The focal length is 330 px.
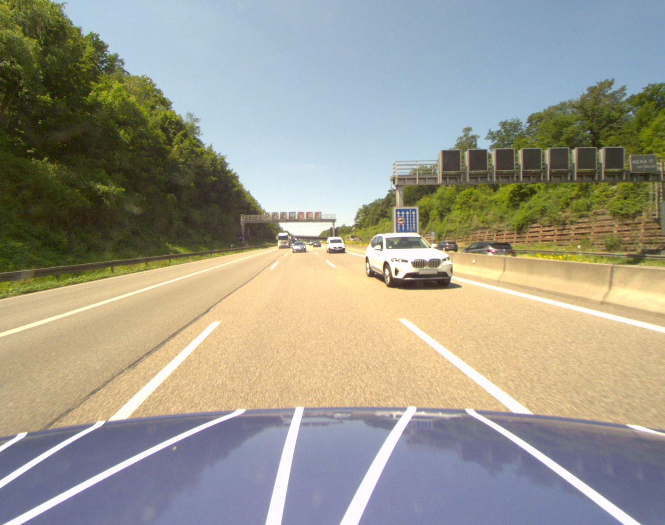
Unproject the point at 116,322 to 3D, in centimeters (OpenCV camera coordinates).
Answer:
(-478, 132, 691)

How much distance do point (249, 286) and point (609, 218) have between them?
3765 cm

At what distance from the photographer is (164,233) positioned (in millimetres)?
40089

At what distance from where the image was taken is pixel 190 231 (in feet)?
147

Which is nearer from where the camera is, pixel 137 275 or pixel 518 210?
pixel 137 275

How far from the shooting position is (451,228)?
67.0 m

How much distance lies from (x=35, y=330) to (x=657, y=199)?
37.3 m

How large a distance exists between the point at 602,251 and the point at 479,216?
24.9 metres

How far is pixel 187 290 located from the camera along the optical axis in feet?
37.0

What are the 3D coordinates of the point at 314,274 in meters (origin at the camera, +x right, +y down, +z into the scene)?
(-0.98, 0.53, 15.57)

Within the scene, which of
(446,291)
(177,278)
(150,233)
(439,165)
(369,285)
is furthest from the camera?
(150,233)

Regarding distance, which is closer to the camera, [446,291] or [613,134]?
[446,291]

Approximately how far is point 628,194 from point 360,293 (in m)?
35.8

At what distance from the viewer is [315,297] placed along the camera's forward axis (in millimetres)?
9490

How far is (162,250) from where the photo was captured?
104 ft

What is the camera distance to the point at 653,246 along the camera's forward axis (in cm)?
3032

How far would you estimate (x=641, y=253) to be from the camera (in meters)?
27.9

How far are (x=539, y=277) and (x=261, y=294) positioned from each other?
25.0ft

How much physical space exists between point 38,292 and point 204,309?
25.7 ft

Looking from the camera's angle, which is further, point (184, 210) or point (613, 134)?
point (613, 134)

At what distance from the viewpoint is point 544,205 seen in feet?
142

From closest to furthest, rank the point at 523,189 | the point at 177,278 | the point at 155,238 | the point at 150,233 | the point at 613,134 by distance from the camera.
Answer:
1. the point at 177,278
2. the point at 155,238
3. the point at 150,233
4. the point at 523,189
5. the point at 613,134

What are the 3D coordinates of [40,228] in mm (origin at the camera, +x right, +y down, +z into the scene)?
(-18285, -2109, 18759)
